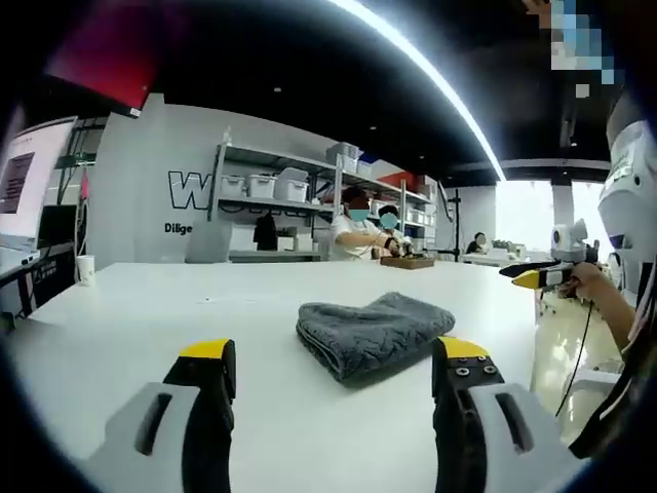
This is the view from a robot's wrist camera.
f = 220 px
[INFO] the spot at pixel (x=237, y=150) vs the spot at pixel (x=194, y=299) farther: spot at pixel (x=237, y=150)
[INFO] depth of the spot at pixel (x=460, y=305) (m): 0.52
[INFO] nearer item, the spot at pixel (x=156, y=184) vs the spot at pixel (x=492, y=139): spot at pixel (x=156, y=184)
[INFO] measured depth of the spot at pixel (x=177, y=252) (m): 2.10
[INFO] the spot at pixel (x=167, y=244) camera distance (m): 2.01
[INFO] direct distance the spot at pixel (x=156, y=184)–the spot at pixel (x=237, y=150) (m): 1.07
